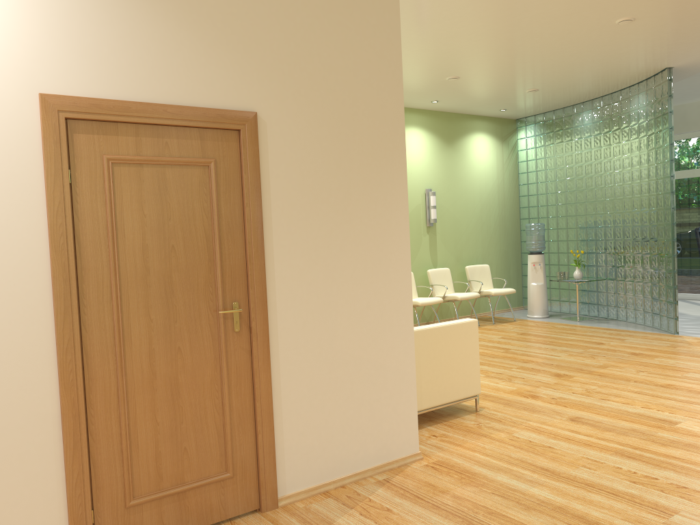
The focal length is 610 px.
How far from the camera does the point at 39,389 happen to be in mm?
2608

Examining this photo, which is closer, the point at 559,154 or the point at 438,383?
the point at 438,383

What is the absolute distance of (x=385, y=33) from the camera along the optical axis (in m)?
3.70

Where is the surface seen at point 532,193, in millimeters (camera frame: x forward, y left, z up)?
(10465, -3145, 1186)

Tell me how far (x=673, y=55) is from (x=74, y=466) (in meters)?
7.37

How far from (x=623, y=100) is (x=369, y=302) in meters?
6.77

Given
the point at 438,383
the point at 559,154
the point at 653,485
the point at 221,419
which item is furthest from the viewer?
the point at 559,154

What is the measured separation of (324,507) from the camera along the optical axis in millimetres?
3254

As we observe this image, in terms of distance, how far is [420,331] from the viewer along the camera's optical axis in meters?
4.45

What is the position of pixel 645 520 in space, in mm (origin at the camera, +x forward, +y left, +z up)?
(2943, -1435, -1253)

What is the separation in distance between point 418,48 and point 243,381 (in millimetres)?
4396

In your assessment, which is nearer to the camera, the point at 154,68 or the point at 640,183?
the point at 154,68

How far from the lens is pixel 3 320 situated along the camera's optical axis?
253cm

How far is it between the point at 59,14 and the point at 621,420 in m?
4.36

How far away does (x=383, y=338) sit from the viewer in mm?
3707

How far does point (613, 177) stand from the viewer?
8.94 m

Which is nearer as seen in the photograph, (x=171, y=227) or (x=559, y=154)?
(x=171, y=227)

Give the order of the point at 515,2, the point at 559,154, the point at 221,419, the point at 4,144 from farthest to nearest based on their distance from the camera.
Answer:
the point at 559,154 > the point at 515,2 > the point at 221,419 > the point at 4,144

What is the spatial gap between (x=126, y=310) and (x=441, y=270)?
23.1ft

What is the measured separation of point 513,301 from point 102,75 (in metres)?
8.96

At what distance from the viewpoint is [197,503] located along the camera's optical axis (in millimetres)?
3035

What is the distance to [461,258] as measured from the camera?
389 inches

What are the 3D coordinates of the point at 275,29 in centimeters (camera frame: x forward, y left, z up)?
(326, 40, 125)
